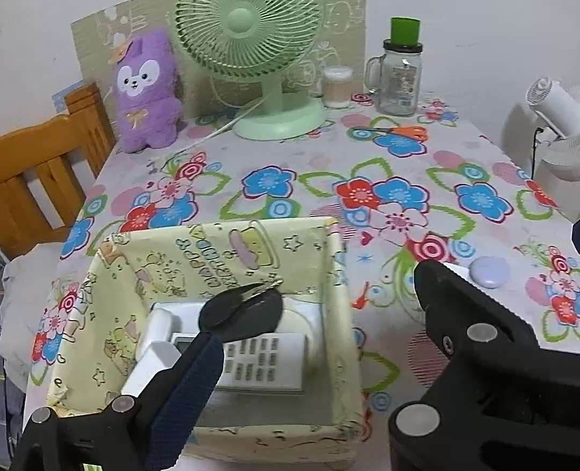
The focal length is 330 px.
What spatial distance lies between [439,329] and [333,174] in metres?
0.381

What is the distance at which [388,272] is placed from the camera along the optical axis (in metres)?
0.315

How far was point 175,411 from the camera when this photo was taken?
0.081 m

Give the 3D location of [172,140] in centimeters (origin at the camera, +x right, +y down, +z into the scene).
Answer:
(-22.5, -17.4, 57.4)

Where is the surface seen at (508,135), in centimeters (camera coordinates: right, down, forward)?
(62.7, -30.4, 78.1)

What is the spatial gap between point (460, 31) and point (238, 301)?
0.732m

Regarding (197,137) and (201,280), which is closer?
(201,280)

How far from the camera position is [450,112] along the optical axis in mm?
574

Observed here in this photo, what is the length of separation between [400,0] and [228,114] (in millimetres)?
427

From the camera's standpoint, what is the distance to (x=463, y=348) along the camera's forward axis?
0.059 meters

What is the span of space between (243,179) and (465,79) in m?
0.604

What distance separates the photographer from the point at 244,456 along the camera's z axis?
166mm

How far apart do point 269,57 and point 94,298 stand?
36.6 centimetres

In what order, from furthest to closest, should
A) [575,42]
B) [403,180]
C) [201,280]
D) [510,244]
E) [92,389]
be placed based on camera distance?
[575,42] > [403,180] > [510,244] > [201,280] > [92,389]

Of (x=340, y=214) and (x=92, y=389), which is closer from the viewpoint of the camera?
(x=92, y=389)

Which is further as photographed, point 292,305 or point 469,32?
point 469,32

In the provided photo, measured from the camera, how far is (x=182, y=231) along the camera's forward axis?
0.246 meters

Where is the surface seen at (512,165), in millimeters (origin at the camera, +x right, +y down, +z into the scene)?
(350, -117, 433)

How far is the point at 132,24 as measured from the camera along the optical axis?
493 mm

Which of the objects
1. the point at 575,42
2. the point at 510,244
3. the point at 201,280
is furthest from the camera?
the point at 575,42

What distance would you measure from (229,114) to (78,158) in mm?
381

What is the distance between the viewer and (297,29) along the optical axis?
382mm

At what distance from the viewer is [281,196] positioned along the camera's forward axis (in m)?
0.422
